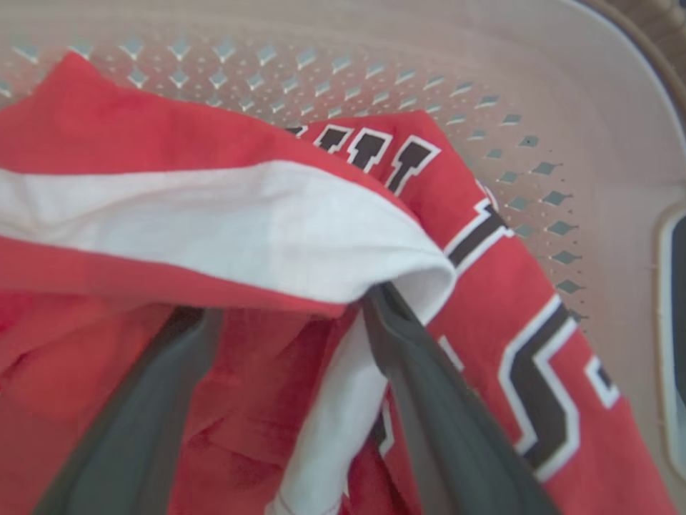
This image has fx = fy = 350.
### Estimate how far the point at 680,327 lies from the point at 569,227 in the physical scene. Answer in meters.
Just about 0.049 m.

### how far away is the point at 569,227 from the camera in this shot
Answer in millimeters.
Depth: 148 mm.

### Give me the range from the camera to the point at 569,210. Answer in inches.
5.8 in from the camera.

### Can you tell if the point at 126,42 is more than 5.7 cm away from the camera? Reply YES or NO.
YES

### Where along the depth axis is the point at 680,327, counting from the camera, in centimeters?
13.0 cm.

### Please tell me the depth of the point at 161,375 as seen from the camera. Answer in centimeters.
It's about 6.8 cm away.

